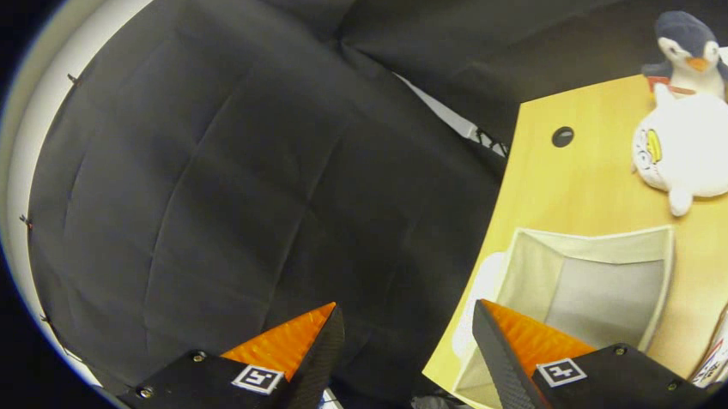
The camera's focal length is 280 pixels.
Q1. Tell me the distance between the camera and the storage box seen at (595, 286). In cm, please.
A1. 29.9cm

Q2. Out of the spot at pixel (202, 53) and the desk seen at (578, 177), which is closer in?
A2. the desk seen at (578, 177)

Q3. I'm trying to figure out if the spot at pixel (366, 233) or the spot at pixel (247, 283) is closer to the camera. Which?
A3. the spot at pixel (247, 283)

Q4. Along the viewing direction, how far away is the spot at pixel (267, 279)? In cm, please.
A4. 78.7cm

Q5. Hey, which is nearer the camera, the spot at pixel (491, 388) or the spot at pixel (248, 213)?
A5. the spot at pixel (491, 388)

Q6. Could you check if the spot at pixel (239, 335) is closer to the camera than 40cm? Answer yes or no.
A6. no

